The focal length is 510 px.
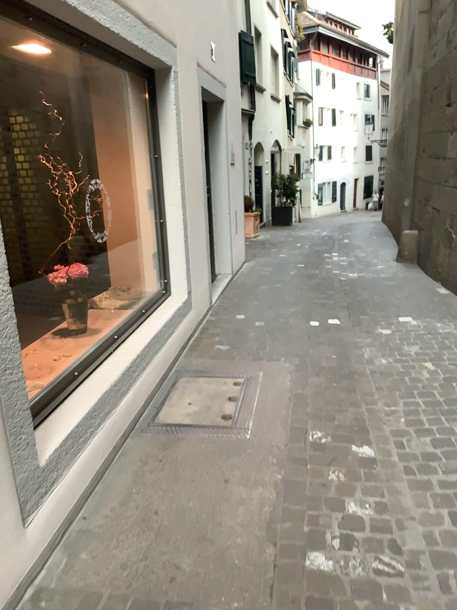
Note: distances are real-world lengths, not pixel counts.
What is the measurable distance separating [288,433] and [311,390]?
570mm

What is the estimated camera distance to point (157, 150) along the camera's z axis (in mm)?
3812

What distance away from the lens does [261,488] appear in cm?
230

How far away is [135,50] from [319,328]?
2635 millimetres

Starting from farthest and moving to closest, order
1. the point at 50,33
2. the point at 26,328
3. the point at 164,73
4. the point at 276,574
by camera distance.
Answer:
the point at 26,328 > the point at 164,73 > the point at 50,33 > the point at 276,574

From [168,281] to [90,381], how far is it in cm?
164

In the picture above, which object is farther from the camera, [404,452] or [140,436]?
[140,436]

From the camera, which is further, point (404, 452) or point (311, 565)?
point (404, 452)

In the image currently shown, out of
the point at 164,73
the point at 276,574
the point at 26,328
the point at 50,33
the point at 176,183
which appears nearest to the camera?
the point at 276,574

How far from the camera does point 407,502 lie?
7.20 ft

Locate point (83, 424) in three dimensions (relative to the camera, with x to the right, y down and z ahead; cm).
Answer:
(-65, 53, 226)

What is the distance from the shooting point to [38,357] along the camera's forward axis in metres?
3.89

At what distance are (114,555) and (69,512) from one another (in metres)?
0.30

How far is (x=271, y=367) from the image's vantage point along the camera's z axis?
3.66 meters

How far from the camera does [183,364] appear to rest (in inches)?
148

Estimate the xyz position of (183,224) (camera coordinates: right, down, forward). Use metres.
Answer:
(-0.36, -0.62, 4.02)

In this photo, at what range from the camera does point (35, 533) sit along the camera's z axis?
184 cm

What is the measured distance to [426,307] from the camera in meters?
4.91

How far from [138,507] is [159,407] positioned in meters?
0.94

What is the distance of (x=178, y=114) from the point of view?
12.5ft

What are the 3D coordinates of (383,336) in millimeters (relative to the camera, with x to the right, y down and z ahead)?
(1280, 273, 4250)

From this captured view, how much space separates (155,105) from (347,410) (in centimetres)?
254

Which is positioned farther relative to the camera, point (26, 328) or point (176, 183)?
point (26, 328)
